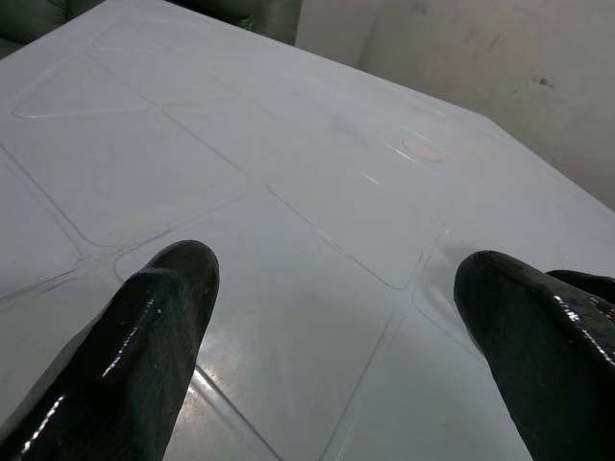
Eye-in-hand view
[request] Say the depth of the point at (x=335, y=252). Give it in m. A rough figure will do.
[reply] About 0.22 meters.
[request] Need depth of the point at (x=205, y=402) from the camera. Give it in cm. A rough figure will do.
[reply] About 12 centimeters.
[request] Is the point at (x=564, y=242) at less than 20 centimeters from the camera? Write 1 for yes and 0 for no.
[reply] 0
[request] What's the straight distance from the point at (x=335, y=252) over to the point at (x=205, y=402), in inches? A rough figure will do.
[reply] About 4 inches.
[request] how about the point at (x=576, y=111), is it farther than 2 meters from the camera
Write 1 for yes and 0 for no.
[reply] 0
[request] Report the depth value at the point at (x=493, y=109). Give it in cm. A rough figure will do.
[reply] About 98 centimeters.
